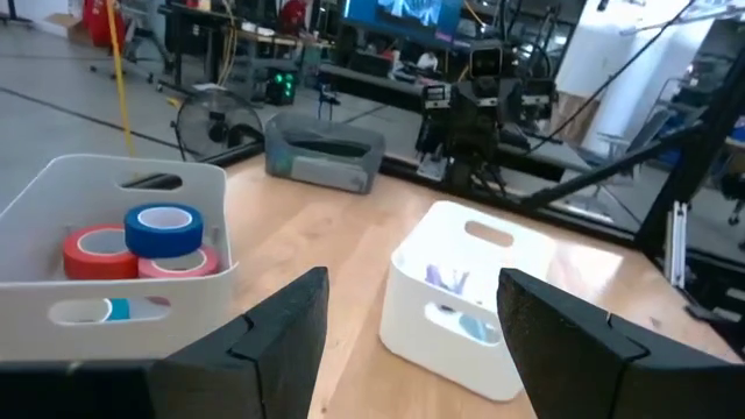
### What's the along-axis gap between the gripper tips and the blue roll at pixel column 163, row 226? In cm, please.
21.2

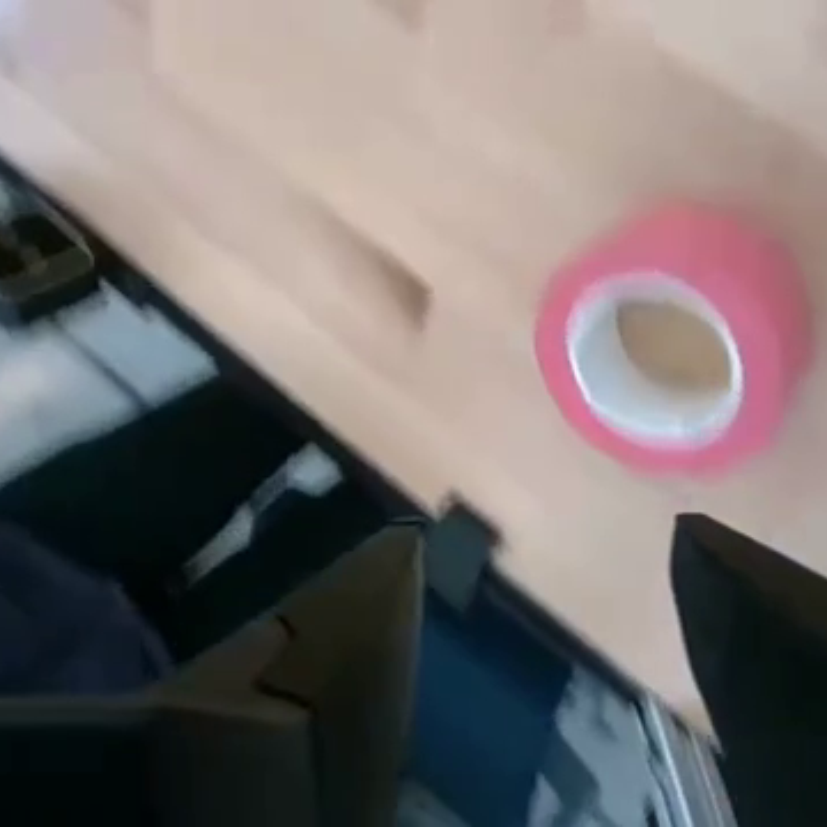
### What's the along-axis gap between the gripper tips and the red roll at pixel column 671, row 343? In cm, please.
10.2

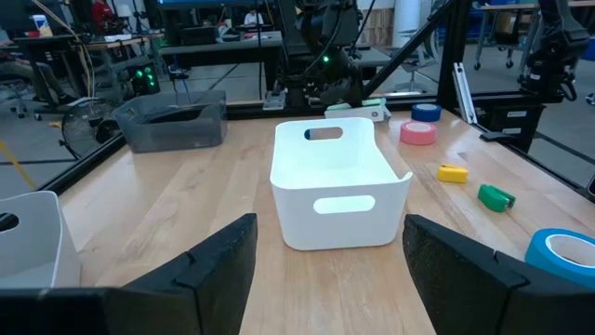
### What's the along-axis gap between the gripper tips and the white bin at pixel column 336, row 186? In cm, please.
15.6

